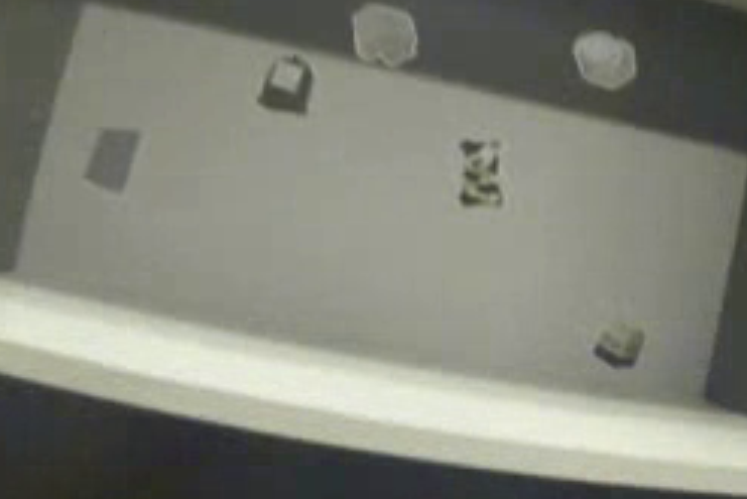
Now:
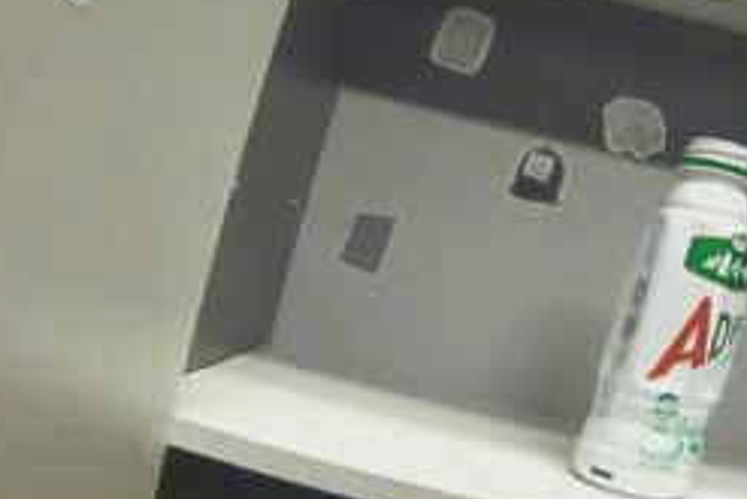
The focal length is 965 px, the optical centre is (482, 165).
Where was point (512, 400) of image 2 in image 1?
[267, 317]
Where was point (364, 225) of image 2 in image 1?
[108, 141]
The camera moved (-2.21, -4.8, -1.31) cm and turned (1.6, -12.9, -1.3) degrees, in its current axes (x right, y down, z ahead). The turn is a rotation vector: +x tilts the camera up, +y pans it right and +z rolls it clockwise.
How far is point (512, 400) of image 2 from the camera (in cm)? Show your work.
Same point in image 1: (267, 317)
Lens distortion: too large to triangulate
Depth by eye ≈ 61.8 cm
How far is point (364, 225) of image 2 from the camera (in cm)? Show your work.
Same point in image 1: (108, 141)
Lens distortion: too large to triangulate
Depth by eye ≈ 62.9 cm
